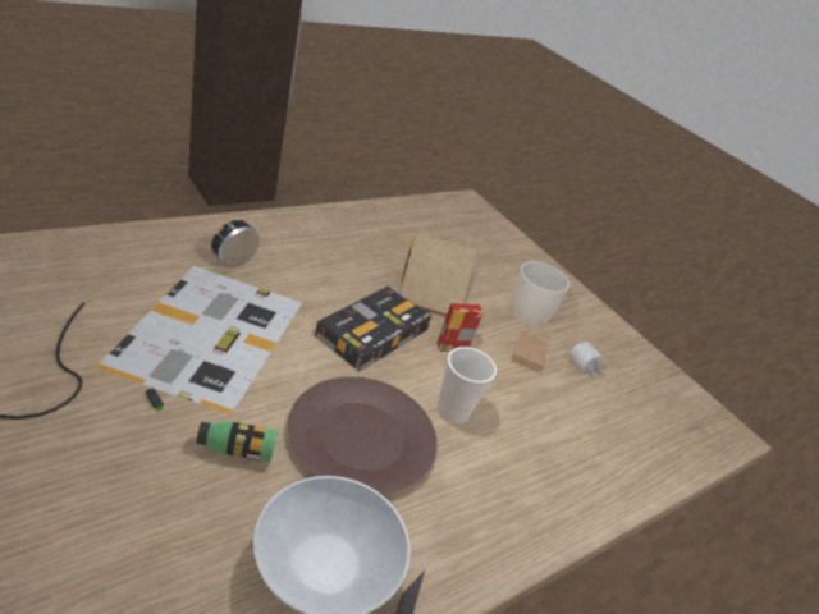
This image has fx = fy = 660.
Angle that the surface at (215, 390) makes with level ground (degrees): 0
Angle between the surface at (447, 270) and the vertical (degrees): 48
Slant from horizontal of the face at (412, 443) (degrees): 17
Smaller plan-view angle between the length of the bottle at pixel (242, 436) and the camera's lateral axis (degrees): 1
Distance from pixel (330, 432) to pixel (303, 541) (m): 0.182
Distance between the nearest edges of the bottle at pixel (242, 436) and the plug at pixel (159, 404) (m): 0.070
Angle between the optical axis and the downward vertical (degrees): 54
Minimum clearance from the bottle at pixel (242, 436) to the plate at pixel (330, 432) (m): 0.018
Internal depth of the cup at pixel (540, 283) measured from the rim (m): 0.091
